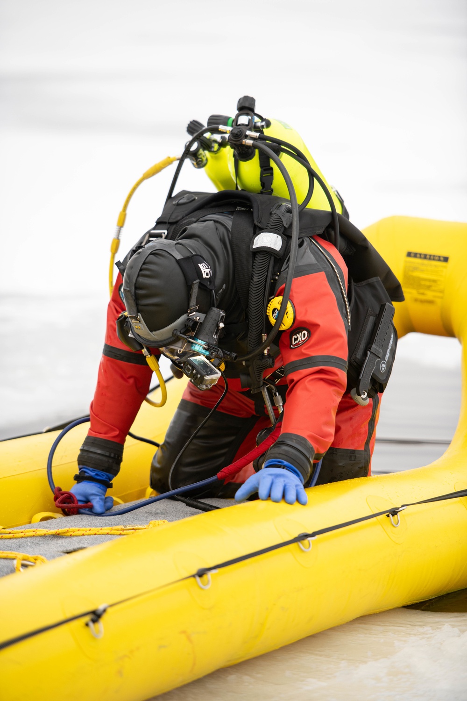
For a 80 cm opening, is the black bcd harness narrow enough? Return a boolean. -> true
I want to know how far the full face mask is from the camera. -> about 249 cm
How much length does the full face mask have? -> about 38 cm
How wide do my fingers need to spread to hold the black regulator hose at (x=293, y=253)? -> about 1 cm
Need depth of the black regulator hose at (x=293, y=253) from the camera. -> about 245 cm
